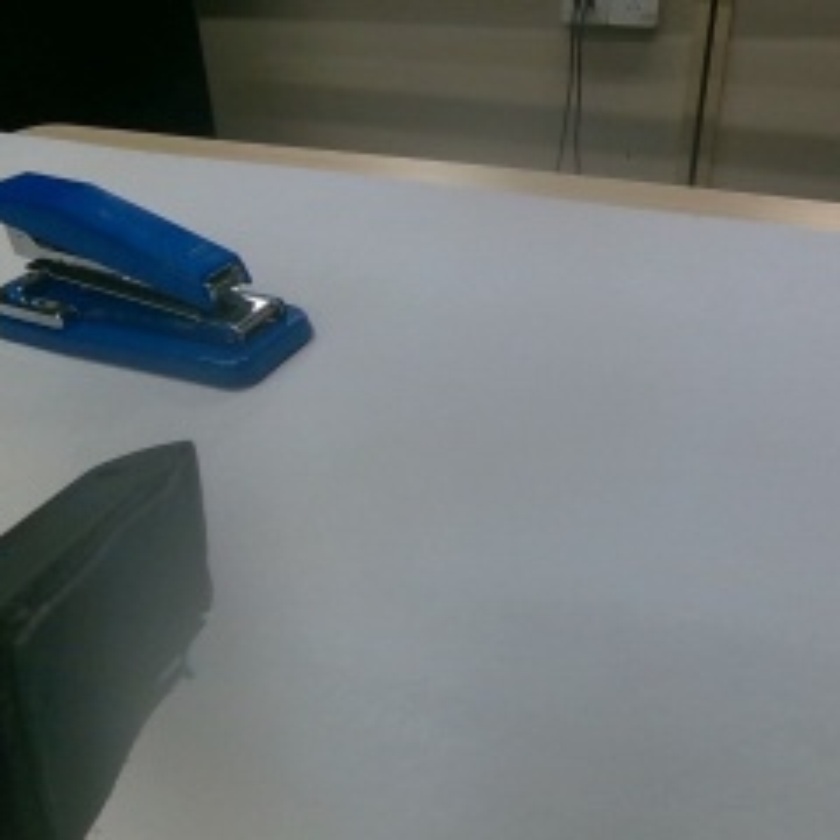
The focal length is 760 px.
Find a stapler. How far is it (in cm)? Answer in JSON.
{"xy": [131, 295], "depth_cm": 29.0}
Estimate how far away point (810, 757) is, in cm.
15.8
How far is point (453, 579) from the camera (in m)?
0.201
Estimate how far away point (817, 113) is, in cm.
134.0
